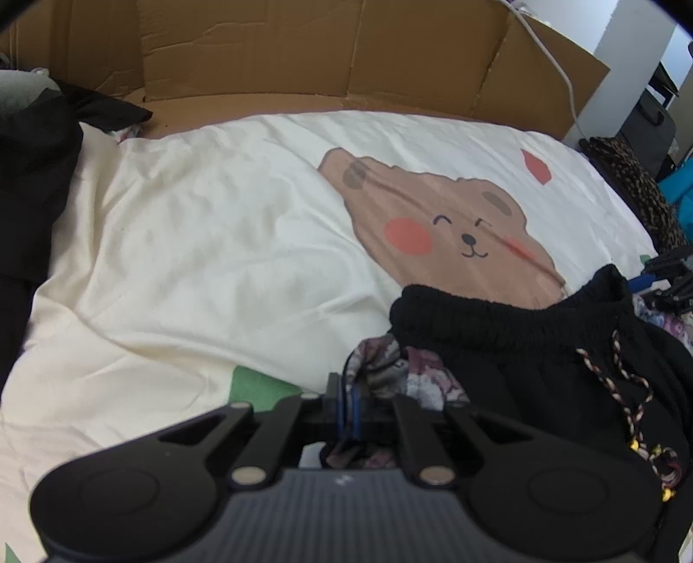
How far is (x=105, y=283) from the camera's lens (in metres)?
0.156

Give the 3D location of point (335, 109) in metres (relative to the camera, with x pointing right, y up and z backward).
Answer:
(-0.013, 0.255, -0.355)

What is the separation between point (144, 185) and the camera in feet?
0.647

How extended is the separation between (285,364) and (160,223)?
0.134 metres

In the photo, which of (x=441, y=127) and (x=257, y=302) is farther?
(x=441, y=127)

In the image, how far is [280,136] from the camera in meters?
0.264

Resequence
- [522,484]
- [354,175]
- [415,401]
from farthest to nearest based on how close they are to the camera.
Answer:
1. [354,175]
2. [415,401]
3. [522,484]

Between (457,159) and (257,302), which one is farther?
(457,159)

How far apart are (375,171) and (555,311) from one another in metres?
0.190

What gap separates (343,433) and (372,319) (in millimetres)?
93

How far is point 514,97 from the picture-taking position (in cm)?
38.5

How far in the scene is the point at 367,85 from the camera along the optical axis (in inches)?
14.58

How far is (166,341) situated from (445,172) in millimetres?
286

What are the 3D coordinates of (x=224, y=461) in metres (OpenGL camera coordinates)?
(-0.030, -0.039, -0.069)

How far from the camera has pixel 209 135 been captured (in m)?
0.250

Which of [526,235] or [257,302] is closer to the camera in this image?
[257,302]

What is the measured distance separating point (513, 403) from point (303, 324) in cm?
14.0

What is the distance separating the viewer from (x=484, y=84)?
0.369 metres

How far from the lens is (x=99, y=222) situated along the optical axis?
171 mm

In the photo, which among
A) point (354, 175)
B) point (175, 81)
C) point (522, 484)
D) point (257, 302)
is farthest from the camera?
point (175, 81)

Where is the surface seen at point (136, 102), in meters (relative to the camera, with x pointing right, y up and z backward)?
(-0.295, 0.287, -0.306)

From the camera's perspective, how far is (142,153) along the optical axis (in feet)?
0.699

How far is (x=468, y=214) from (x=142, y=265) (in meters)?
0.261
